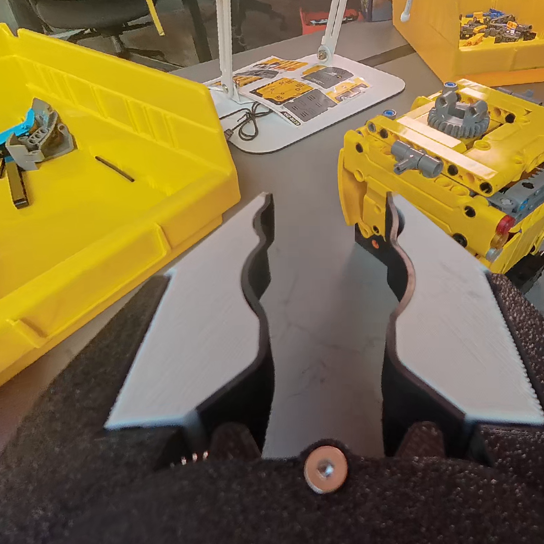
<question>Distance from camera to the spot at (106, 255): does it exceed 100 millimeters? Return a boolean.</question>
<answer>true</answer>
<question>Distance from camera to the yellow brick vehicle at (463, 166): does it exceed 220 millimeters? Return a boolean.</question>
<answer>false</answer>
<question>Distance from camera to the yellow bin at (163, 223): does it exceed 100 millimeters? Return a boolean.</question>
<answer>true</answer>
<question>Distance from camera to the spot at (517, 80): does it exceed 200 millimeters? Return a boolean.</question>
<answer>true</answer>
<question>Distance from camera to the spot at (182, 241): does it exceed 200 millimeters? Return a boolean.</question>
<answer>true</answer>
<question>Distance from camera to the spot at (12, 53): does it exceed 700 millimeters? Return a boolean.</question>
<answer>false</answer>
